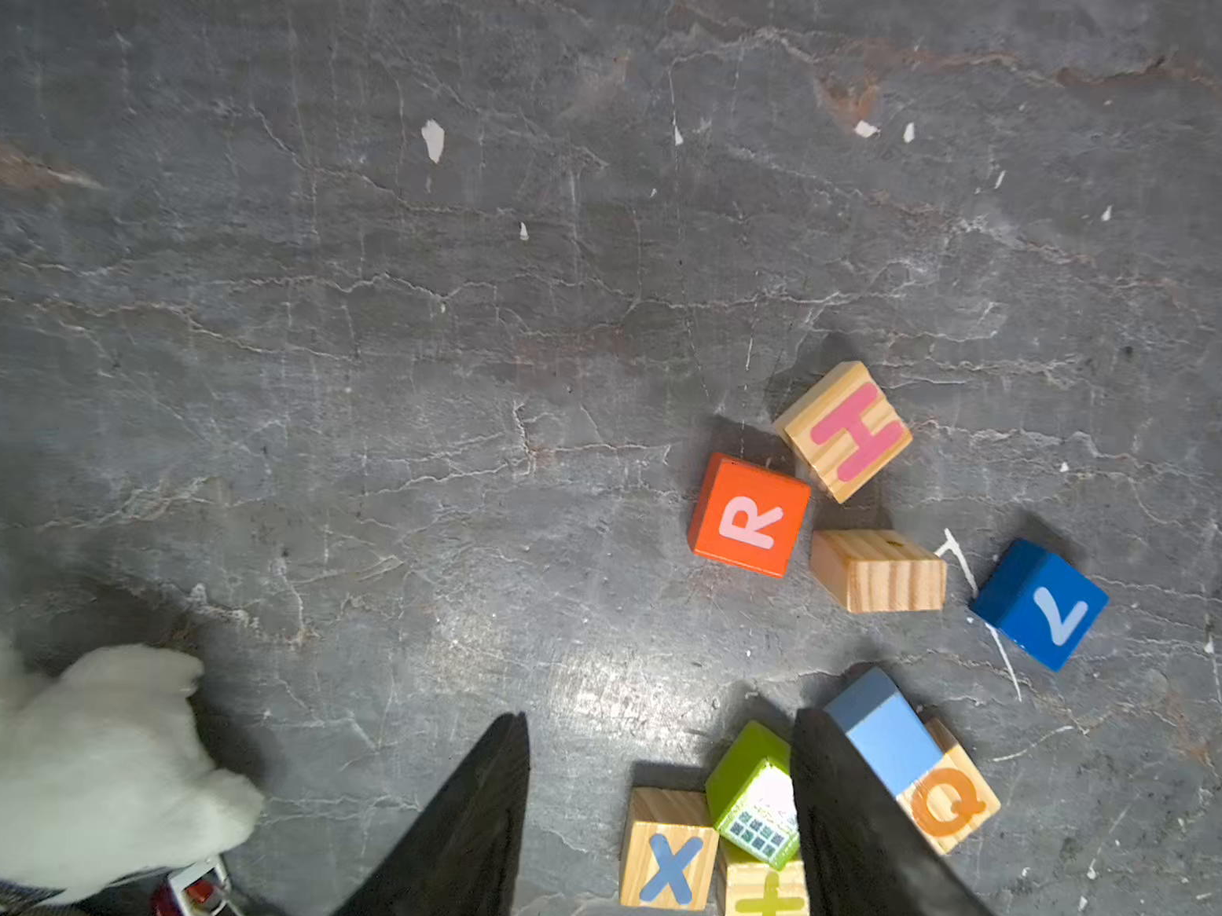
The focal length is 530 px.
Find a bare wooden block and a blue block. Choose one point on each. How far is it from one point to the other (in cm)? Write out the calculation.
Bare wooden block: pixel (879, 574), depth ~ 15.0 cm
Blue block: pixel (1042, 603), depth ~ 17.3 cm
Offset in the image plane ~ 6.4 cm
Depth offset = 17.3 - 15.0 = 2.3 cm
Total distance = sqrt(offset in the image plane**2 + depth offset**2) = sqrt(6.4**2 + 2.3**2) = 6.8 cm
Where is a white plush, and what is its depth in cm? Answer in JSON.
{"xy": [67, 777], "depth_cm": 13.1}
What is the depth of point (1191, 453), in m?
0.19
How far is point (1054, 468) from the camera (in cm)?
18.4
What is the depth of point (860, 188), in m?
0.17
